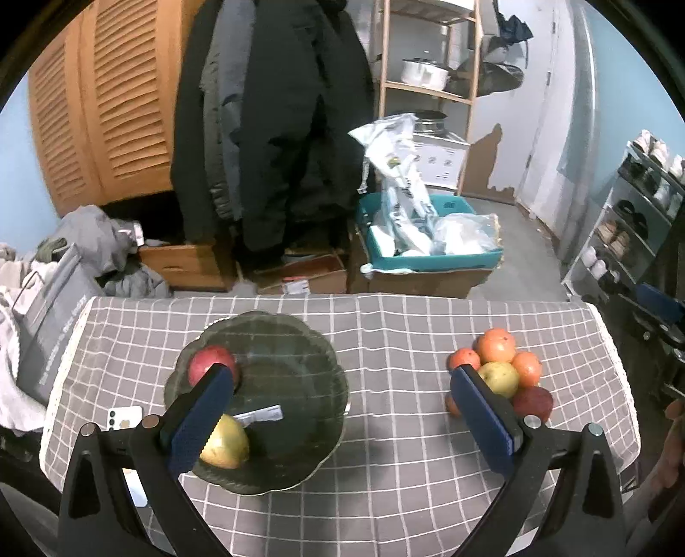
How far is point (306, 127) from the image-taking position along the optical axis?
0.462 metres

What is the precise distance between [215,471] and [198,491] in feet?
0.187

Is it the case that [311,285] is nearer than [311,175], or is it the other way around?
[311,175]

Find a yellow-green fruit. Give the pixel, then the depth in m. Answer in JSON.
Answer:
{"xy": [229, 446], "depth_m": 0.229}

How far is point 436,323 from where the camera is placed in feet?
1.331

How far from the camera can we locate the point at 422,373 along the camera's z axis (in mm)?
348

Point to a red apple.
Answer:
(206,366)

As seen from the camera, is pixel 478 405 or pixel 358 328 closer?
pixel 478 405

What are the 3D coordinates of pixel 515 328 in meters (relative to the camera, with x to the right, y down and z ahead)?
(0.323, 0.073, 0.404)

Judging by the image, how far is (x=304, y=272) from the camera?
810 millimetres

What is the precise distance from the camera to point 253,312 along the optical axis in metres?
0.367

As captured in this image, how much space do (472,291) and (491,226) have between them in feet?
1.648

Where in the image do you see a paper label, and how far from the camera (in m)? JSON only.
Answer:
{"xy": [261, 414], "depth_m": 0.304}

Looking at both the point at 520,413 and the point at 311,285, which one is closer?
the point at 520,413

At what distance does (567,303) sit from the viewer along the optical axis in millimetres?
428

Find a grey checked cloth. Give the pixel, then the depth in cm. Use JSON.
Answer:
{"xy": [398, 326], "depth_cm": 39.3}

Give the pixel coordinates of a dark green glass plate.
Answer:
[296, 343]

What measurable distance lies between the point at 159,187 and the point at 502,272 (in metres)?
1.404

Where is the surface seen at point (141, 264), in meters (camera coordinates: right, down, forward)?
(-0.725, -0.091, 0.752)

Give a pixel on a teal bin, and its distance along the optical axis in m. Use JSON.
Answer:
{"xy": [428, 261], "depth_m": 0.561}

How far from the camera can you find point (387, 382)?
324mm

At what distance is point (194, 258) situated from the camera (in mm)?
771

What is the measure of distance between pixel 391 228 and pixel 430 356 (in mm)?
350
